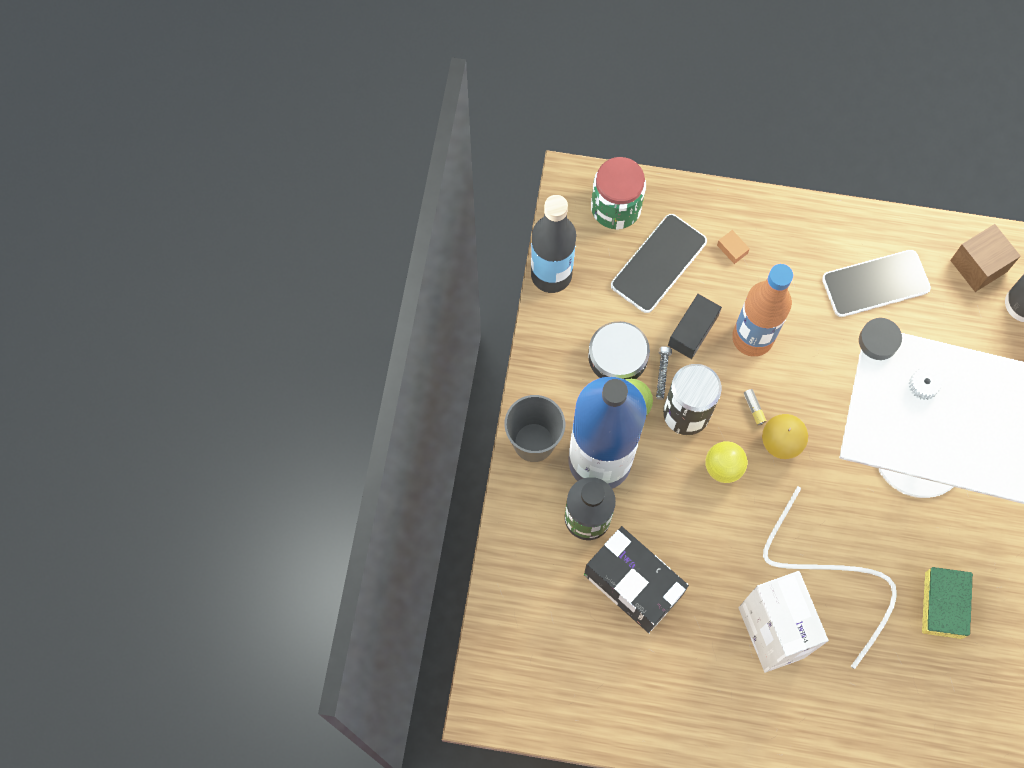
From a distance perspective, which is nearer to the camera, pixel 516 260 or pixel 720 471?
pixel 720 471

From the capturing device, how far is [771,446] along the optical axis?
200.7 cm

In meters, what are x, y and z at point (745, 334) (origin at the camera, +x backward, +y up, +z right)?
(-2.032, 0.068, 0.322)

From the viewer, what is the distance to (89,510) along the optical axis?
292.0 cm

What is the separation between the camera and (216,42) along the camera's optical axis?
127.98 inches

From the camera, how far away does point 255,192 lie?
3137 millimetres

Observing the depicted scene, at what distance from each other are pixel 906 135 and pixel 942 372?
142.2cm

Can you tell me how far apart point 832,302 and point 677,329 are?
0.771 feet

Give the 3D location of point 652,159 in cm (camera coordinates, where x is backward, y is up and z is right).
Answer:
(-316.2, 48.1, 30.1)

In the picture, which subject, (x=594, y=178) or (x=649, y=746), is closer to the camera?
(x=649, y=746)

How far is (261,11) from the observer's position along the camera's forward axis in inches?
128.95

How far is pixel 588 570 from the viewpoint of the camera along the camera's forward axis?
194.2 cm

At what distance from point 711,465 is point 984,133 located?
1.55m

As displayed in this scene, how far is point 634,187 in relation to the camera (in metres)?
2.07

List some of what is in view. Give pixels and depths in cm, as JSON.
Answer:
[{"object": "block", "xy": [985, 257], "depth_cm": 207.6}]

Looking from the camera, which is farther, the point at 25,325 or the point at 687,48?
the point at 687,48

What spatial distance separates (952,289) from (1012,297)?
0.08 metres

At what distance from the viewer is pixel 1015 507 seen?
2.02m
